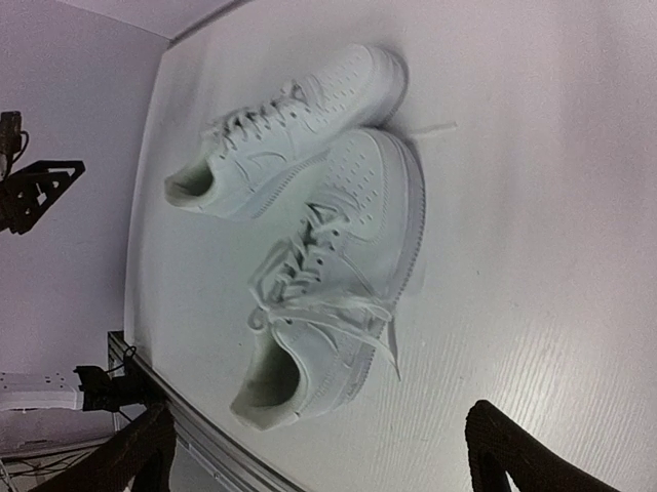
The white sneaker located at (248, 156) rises 11.0 cm from the tabletop.
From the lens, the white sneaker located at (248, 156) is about 32.4 cm away.
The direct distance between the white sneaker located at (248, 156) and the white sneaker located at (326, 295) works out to 15.1 cm.
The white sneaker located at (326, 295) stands 10.4 cm high.
